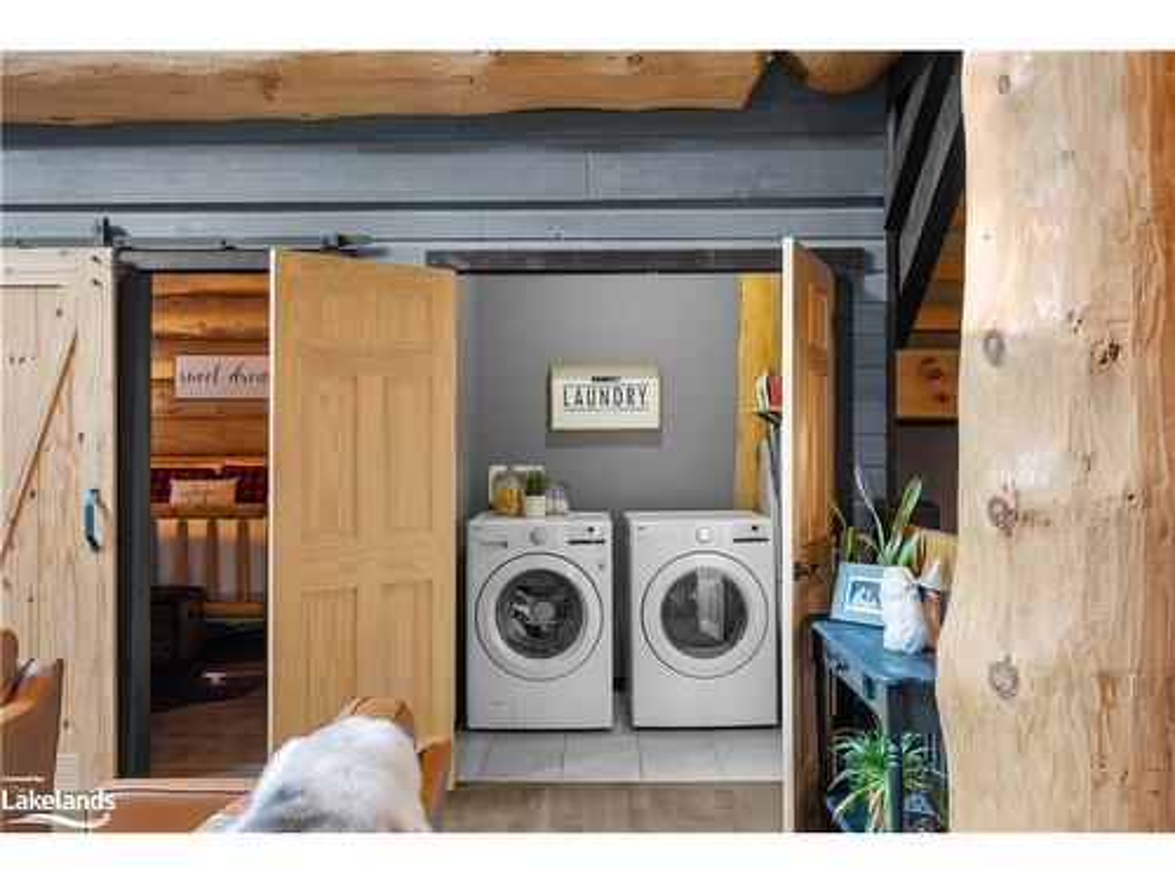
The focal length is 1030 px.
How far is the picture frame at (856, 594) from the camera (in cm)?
304.3
